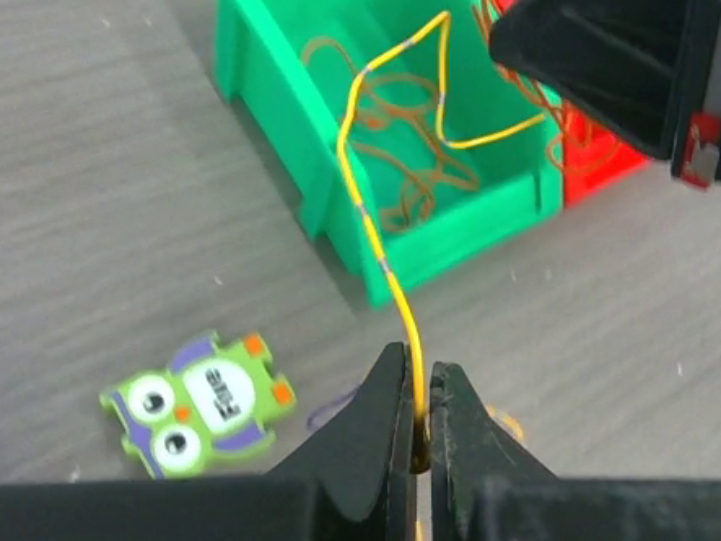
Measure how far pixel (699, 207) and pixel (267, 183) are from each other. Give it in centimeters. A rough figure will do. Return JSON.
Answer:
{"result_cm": 27}
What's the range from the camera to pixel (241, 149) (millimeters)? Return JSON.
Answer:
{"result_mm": 375}
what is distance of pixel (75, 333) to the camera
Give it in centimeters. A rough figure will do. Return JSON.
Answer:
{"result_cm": 32}
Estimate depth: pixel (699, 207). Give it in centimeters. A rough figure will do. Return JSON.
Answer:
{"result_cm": 42}
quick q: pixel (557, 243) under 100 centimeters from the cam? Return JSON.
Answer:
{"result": true}
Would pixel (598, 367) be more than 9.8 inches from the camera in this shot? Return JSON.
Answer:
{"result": true}
